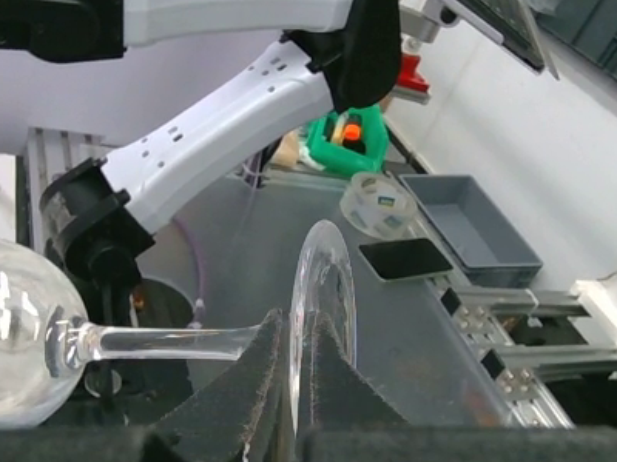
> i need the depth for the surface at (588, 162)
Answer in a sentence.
The estimated depth of the surface at (588, 162) from the camera is 2.423 m.
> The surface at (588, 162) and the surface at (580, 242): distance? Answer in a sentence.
A straight line from the surface at (588, 162) to the surface at (580, 242) would be 0.328 m long.
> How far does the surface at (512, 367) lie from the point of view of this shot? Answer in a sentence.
The picture puts the surface at (512, 367) at a depth of 0.742 m.
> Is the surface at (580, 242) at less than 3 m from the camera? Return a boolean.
true
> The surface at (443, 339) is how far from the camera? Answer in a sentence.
In this image, the depth of the surface at (443, 339) is roughly 0.763 m.
